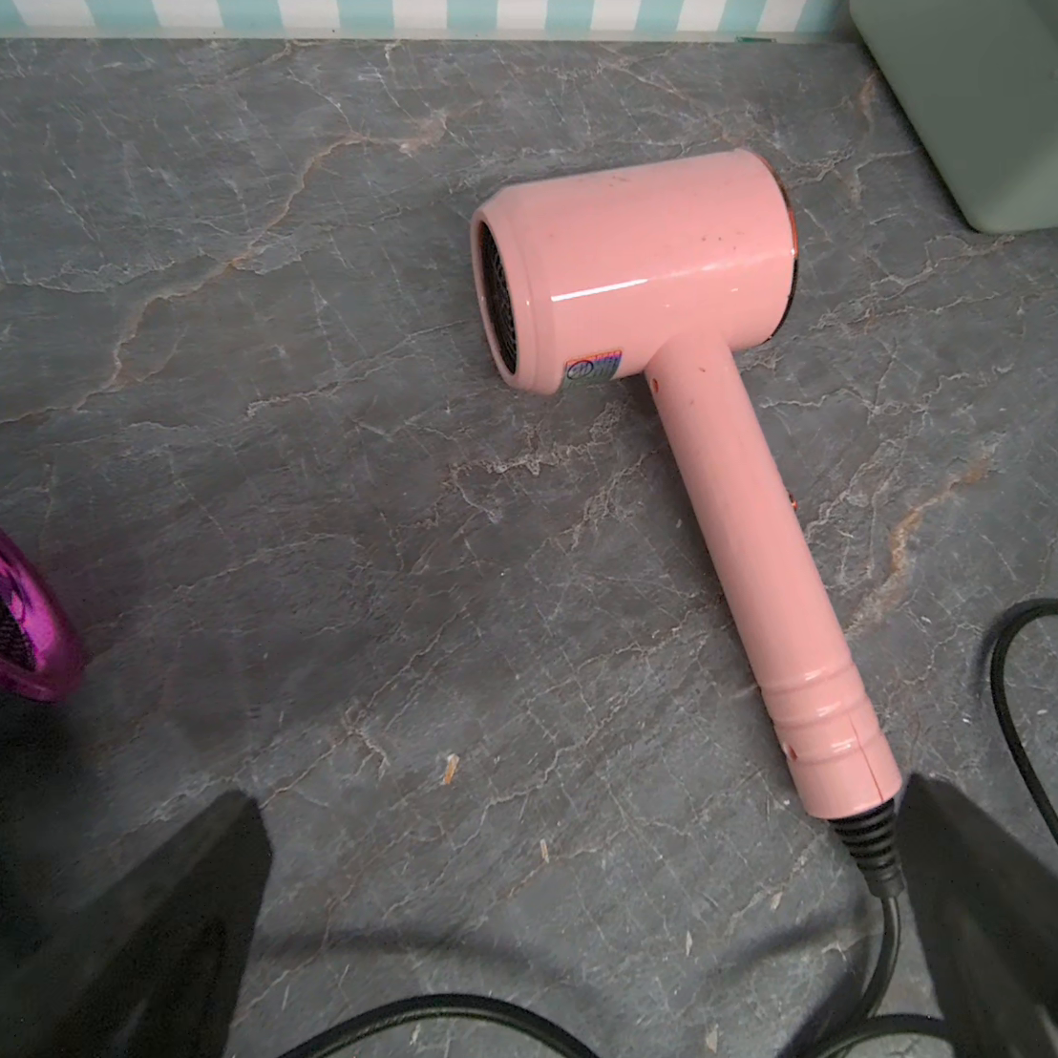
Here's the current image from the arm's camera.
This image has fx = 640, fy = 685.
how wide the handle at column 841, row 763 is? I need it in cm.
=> 3.3
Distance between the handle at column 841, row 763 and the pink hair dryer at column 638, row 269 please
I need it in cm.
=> 17.0
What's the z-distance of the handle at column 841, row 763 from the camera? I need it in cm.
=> 20.9
